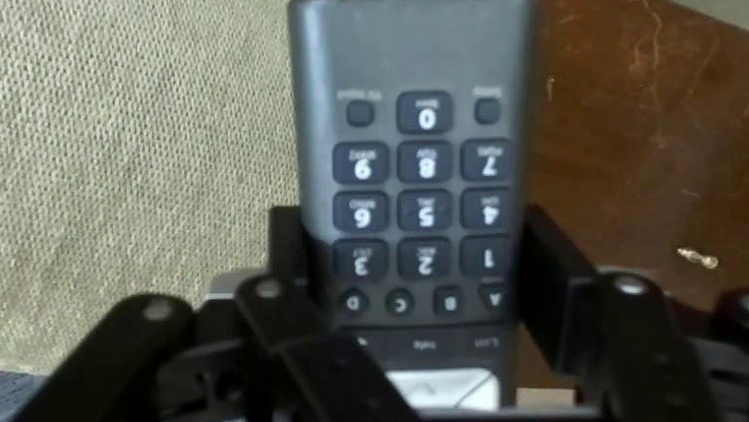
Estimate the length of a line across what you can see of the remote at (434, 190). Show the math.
Physical span ~ 4.6 cm
Edges: (300, 183), (523, 196)
Span in the image = sqrt((523 - 300)**2 + (196 - 183)**2) = 223 px
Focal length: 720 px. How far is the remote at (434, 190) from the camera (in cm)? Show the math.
Distance from the camera = focal length * physical span / span in the image = 720 * 4.6 / 223 = 14.9 cm
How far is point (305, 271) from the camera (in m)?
0.134
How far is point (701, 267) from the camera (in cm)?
73.9
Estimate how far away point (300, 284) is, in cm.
12.9
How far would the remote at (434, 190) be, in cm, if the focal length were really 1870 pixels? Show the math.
Distance from the camera = focal length * physical span / span in the image = 1870 * 4.6 / 223 = 38.6 cm
